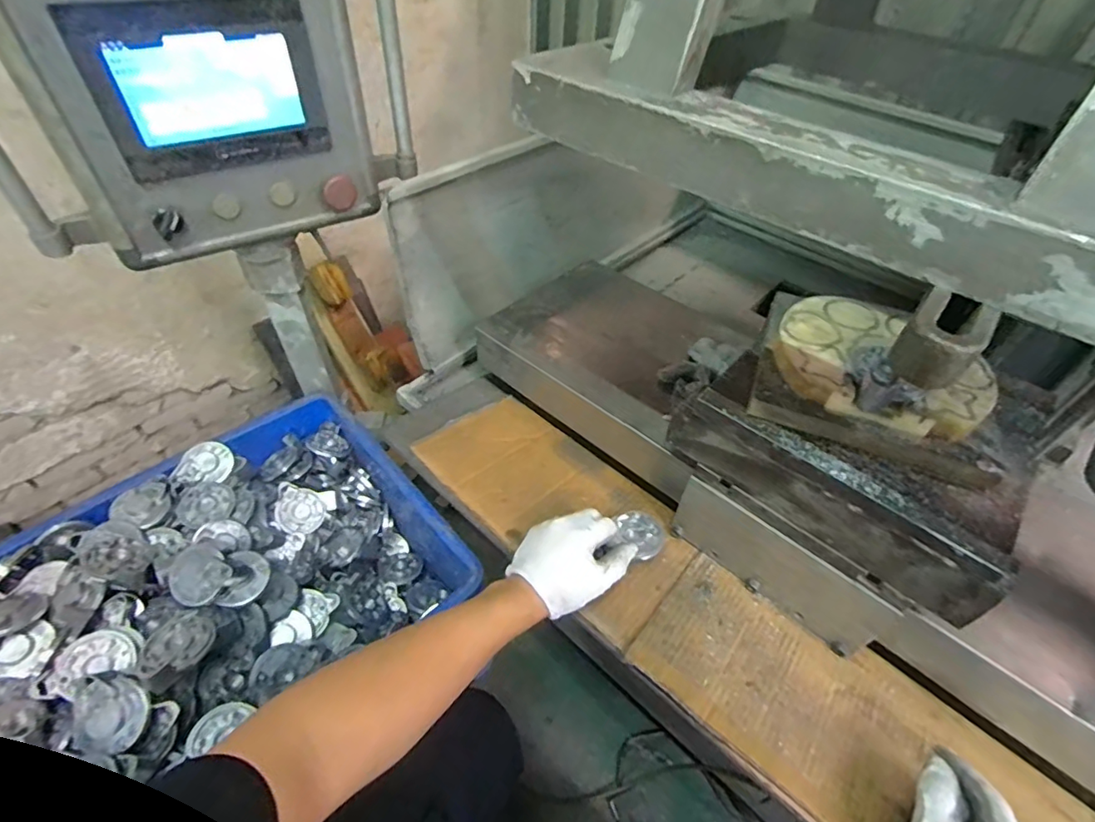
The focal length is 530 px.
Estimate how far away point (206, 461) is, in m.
0.70
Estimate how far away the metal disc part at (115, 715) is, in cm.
48.6
